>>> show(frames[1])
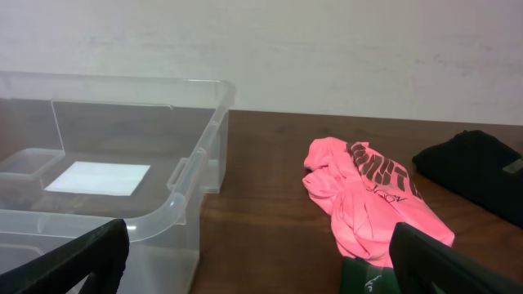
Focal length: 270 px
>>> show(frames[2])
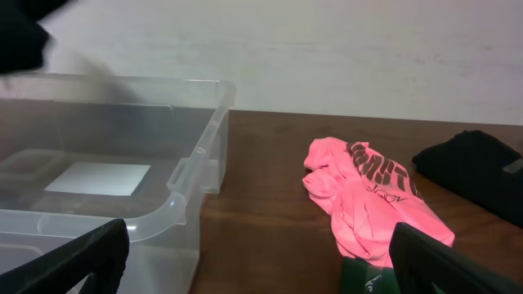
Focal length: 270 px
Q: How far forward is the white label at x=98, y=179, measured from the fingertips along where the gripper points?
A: 24.8 centimetres
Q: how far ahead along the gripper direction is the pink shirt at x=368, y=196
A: 18.4 centimetres
